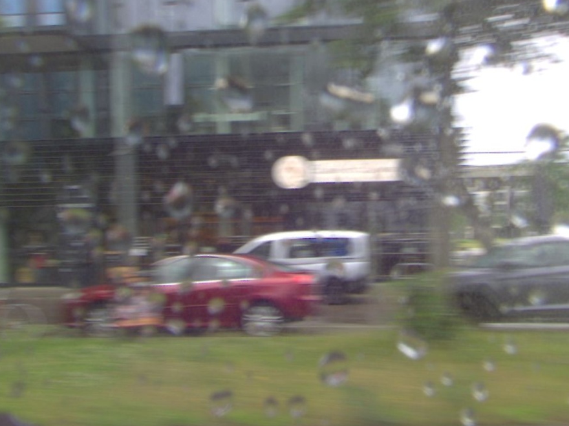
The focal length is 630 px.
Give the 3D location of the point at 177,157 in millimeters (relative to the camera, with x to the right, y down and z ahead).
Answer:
(-3703, -1852, 22284)

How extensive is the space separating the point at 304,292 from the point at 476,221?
4319cm

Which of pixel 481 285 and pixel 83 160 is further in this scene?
pixel 83 160

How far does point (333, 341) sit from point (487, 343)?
1984mm

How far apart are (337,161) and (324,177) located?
25.2 inches

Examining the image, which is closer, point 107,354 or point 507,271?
point 107,354

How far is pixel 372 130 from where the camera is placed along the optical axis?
2154 centimetres

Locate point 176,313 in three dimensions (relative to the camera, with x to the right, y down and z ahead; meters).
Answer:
(-1.81, 1.63, 10.59)

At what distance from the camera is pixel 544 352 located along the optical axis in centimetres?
742

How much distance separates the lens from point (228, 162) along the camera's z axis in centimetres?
2243

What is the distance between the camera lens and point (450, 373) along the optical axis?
6.38m

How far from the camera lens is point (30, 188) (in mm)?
22205

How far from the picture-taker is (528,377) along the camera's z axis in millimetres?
6185

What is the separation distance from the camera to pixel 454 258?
27.7ft

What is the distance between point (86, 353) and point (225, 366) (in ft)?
7.20

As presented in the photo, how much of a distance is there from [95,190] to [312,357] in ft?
53.0

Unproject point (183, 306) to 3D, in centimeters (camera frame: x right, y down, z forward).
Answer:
(-168, 152, 1055)

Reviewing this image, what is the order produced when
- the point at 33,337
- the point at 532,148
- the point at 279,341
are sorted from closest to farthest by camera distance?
1. the point at 279,341
2. the point at 33,337
3. the point at 532,148

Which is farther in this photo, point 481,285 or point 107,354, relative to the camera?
point 481,285

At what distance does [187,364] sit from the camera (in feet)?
23.6

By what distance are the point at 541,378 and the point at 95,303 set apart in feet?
25.2

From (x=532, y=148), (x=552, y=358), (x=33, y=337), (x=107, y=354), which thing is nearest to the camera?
(x=552, y=358)

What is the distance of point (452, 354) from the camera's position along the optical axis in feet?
25.1
